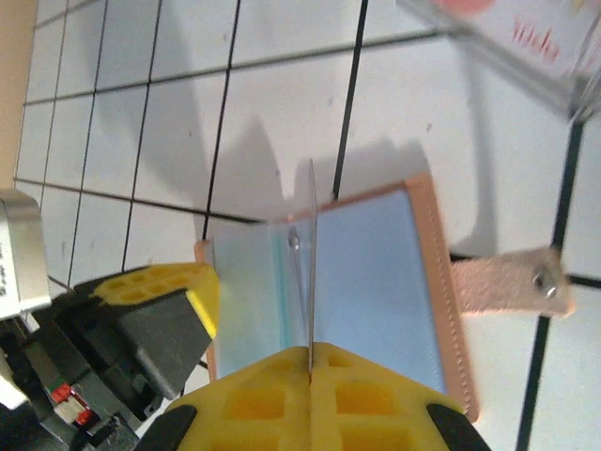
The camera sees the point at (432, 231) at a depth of 16.2 cm.
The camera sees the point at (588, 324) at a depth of 13.1 cm.
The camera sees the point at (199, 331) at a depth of 19.3 cm.
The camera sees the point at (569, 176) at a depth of 13.6 cm.
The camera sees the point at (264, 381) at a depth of 7.2 cm.
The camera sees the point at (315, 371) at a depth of 7.5 cm.
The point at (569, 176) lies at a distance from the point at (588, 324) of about 5.4 cm.
